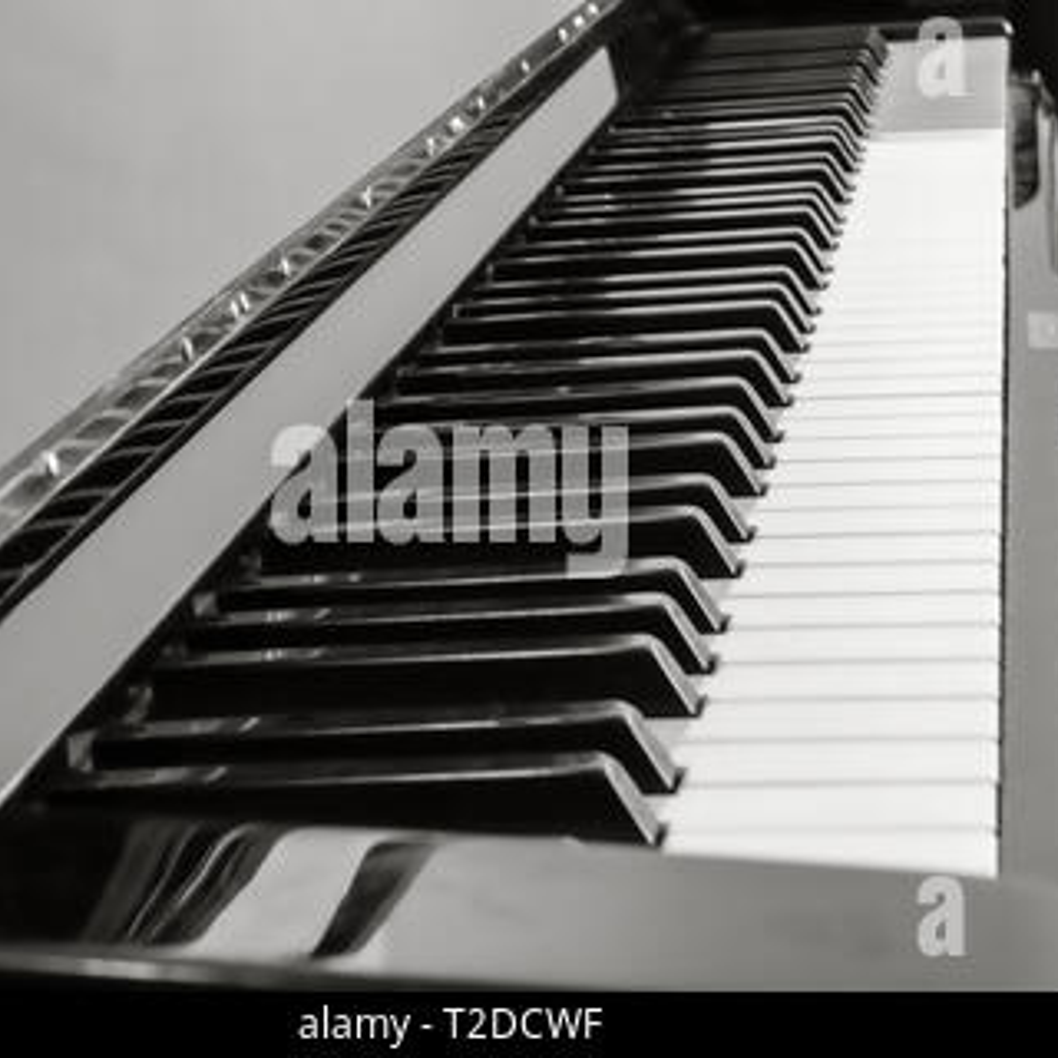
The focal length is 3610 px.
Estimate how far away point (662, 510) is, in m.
0.713
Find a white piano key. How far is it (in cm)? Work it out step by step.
Position in the image: (838, 719)
Edges: (649, 725), (1000, 715)
Span in the image = sqrt((1000 - 649)^2 + (725 - 715)^2) = 351 px
True span: about 6.1 cm
Depth = focal length * true span / span in the image = 3610 * 6.1 / 351 = 62.7 cm
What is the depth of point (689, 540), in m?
0.710
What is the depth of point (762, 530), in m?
0.733
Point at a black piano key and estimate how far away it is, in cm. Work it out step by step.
Position in the image: (388, 735)
Edges: (71, 742), (652, 735)
Span in the image = sqrt((652 - 71)^2 + (742 - 735)^2) = 581 px
True span: about 9.7 cm
Depth = focal length * true span / span in the image = 3610 * 9.7 / 581 = 60.3 cm
